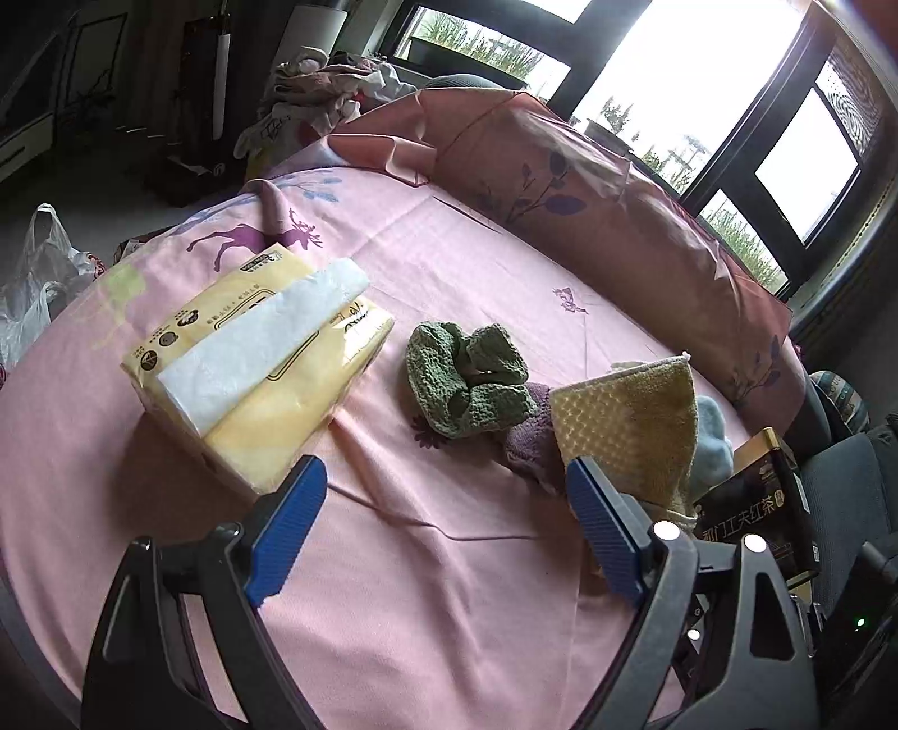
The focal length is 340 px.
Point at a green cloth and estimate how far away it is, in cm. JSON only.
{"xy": [466, 383], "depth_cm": 21.4}
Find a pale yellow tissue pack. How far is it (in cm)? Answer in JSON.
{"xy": [251, 450], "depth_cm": 10.6}
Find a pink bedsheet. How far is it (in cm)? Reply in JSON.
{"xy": [441, 597], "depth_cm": 14.1}
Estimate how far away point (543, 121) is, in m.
0.442
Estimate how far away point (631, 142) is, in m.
0.910
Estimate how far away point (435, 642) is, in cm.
12.5
